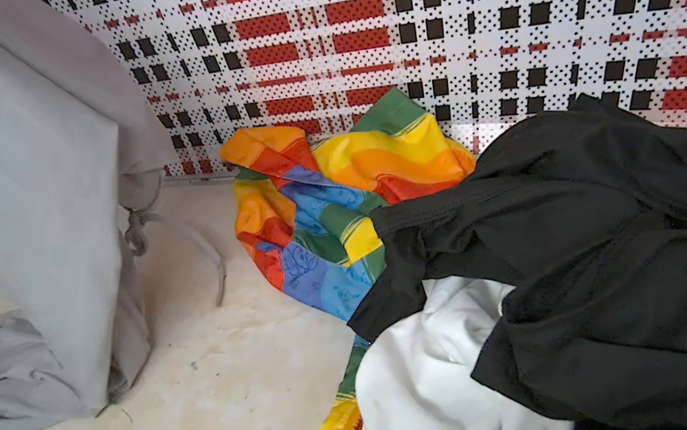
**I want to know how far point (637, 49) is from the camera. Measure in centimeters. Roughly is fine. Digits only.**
54

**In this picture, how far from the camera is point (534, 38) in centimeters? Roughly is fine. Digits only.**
57

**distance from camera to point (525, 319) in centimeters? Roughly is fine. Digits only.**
24

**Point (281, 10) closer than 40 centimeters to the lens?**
nope

